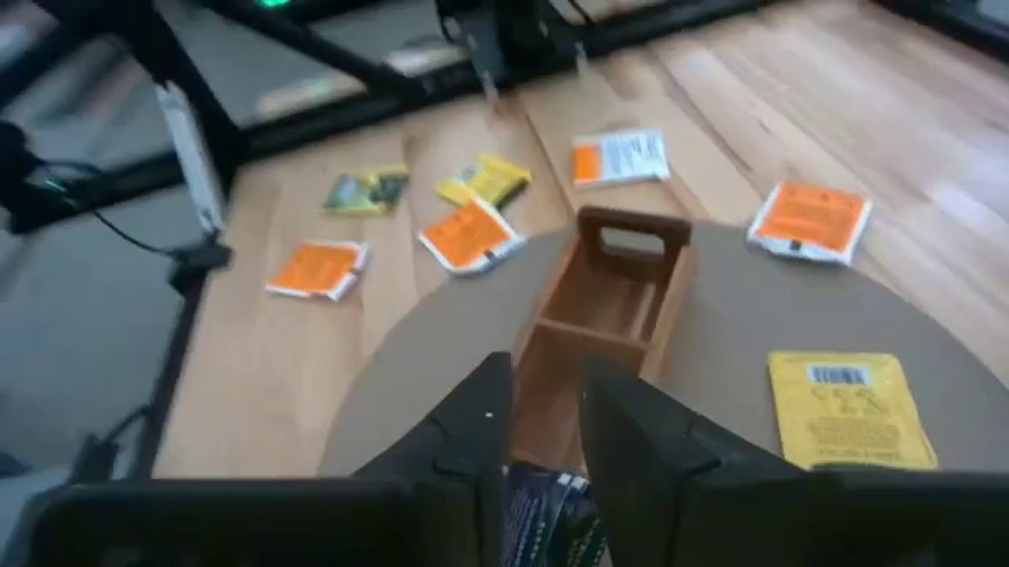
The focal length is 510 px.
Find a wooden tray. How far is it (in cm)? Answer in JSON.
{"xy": [618, 284], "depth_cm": 34.0}
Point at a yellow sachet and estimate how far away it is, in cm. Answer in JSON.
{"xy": [848, 422], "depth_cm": 26.1}
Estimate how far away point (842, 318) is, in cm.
30.6
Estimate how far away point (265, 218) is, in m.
0.514
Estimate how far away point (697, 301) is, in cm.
33.7
